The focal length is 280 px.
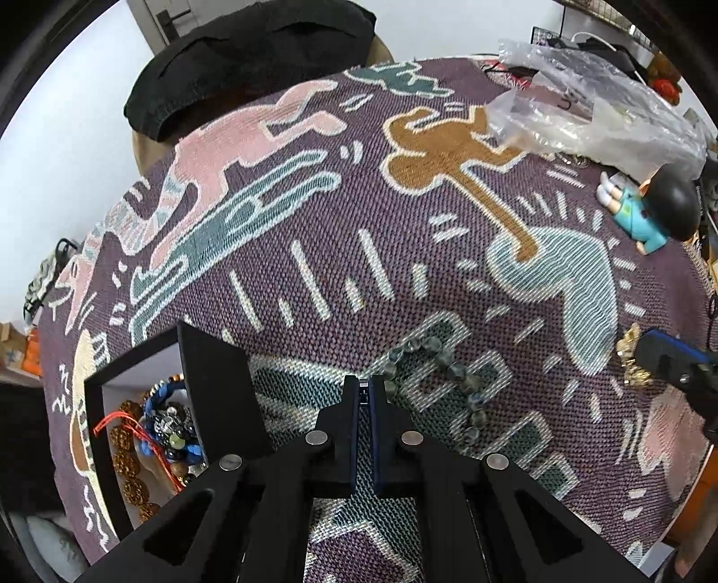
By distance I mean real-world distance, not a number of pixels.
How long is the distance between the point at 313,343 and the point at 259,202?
0.13 metres

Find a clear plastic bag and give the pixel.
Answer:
(597, 112)

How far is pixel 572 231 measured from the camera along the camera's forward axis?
0.16 m

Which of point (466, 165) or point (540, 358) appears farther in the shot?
point (466, 165)

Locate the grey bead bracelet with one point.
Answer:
[453,372]

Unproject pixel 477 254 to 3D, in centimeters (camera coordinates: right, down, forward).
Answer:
(7.3, -3.6, 16.1)

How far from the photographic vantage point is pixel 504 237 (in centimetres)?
16.2

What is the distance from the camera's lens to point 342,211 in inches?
7.28

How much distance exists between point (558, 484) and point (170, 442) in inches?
8.17

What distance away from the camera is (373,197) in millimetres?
186

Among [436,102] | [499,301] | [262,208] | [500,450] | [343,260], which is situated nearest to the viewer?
[500,450]

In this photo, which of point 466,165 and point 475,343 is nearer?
point 475,343

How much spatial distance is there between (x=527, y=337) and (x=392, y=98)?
274mm

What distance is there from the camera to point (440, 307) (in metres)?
0.15

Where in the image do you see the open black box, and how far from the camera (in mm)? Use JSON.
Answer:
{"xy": [216, 385], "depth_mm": 110}

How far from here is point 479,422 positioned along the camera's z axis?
0.411 feet

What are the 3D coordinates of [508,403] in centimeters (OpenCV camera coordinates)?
(7.9, 4.9, 12.8)

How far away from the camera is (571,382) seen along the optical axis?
0.408 feet

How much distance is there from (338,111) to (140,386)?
1.000 feet

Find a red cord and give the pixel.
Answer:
(112,416)

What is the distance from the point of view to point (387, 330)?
151 mm
